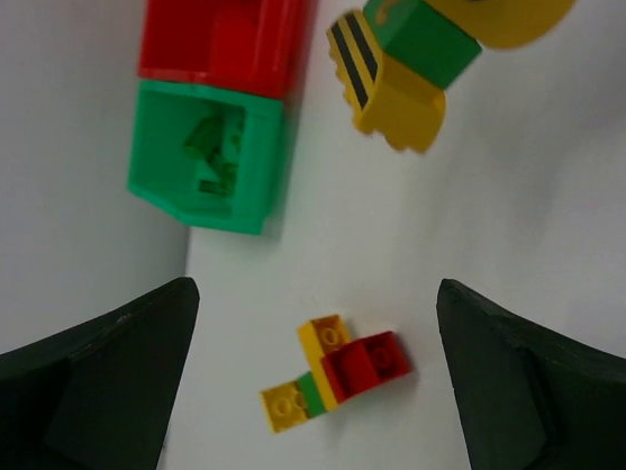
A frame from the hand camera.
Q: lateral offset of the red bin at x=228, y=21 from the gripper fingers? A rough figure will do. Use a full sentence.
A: Relative to the jaws, the side-to-side position of the red bin at x=228, y=21 is 11 cm to the left.
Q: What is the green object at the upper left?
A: Bin
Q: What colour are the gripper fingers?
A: Black
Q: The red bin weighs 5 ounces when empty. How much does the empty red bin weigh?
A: The empty red bin weighs 5 ounces.
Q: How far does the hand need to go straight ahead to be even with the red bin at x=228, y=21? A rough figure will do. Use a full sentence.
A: Only counting the approach direction, the red bin at x=228, y=21 is forward of the fingertip plane by 40 cm.
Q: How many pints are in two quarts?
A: There are four pints in two quarts.
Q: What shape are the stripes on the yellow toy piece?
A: They are straight, narrow bands.
